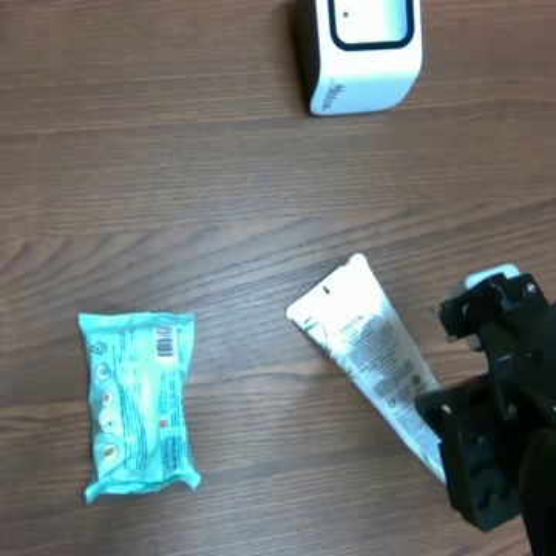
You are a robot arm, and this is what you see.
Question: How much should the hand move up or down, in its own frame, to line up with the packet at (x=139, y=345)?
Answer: down by 5.2 in

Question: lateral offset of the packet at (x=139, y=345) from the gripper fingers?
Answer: left by 3.2 in

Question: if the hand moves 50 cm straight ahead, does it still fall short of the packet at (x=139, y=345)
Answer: no

